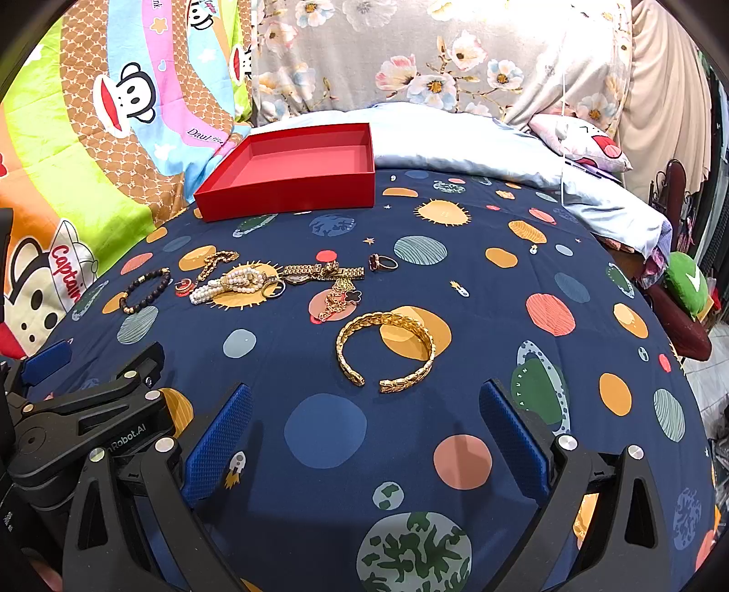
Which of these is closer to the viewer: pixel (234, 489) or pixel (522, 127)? Pixel (234, 489).
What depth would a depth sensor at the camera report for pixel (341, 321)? 0.192 m.
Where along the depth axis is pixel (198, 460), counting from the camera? 0.062 m.
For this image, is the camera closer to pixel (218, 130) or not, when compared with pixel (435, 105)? Yes.
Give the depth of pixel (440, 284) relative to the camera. 0.219 m.
